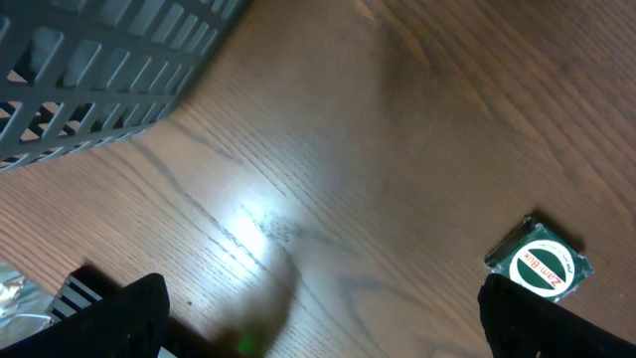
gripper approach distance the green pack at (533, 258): 159 mm
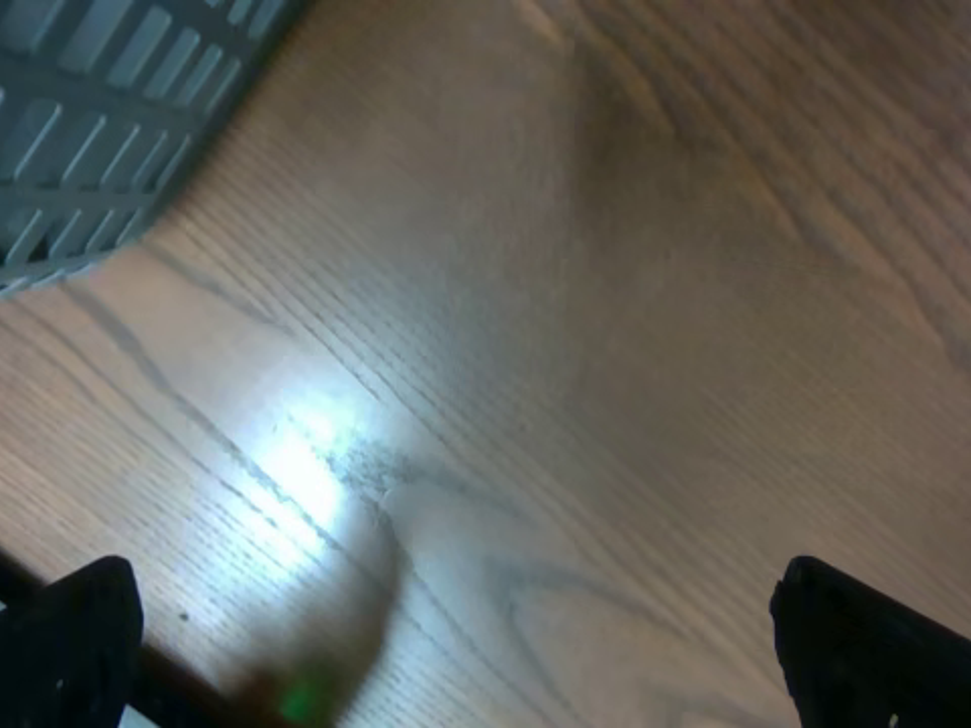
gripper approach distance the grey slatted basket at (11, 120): 106 mm
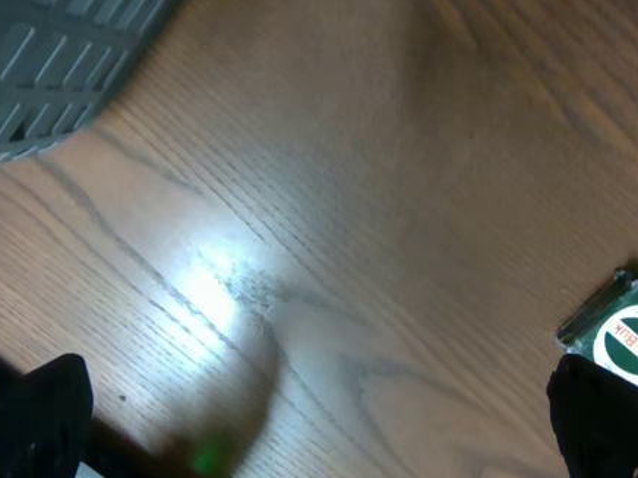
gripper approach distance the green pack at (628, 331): 159 mm
